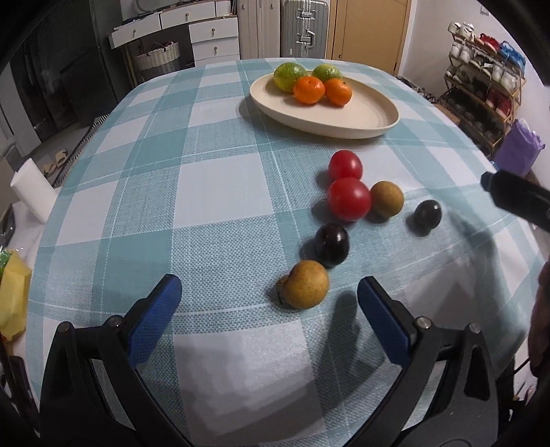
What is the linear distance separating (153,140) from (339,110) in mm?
247

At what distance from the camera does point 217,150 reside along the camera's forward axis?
0.662ft

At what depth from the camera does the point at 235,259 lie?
0.443ft

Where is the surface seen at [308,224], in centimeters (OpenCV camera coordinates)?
(2.8, 0.6, 15.2)

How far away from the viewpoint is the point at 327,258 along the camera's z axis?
0.399 feet

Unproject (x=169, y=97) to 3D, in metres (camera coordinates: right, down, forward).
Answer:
(-0.176, -0.209, 0.301)

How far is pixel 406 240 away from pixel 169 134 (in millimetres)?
272

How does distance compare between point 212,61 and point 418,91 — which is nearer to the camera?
point 212,61

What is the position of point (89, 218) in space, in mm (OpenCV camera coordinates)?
(-178, 3, 153)

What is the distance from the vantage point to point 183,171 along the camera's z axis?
0.18m

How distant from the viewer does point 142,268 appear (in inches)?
5.06

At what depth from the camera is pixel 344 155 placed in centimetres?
15.7

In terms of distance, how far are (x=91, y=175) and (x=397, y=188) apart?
12.85 inches

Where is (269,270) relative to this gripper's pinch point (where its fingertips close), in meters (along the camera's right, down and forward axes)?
(0.000, 0.000, 0.001)

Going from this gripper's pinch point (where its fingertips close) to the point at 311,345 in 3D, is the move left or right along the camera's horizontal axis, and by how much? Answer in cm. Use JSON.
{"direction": "right", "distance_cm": 2.5}

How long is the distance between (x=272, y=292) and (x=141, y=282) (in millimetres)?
91

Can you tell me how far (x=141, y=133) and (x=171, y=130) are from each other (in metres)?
0.05

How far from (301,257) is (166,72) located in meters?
1.87

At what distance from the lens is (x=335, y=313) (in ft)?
0.37

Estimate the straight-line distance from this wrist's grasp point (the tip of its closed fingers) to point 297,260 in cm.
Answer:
2.0

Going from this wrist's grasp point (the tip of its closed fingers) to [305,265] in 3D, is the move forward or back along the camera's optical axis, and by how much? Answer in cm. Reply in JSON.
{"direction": "back", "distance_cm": 1.8}

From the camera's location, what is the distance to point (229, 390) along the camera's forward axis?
0.282 ft

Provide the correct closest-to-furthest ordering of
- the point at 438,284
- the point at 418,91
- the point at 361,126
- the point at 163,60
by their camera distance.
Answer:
the point at 438,284
the point at 361,126
the point at 163,60
the point at 418,91

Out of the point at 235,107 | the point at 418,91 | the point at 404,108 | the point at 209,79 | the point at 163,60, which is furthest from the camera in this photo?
the point at 418,91

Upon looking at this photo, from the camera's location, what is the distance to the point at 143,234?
14.5 centimetres

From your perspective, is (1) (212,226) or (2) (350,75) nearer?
(1) (212,226)

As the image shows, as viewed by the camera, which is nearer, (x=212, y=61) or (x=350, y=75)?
(x=350, y=75)
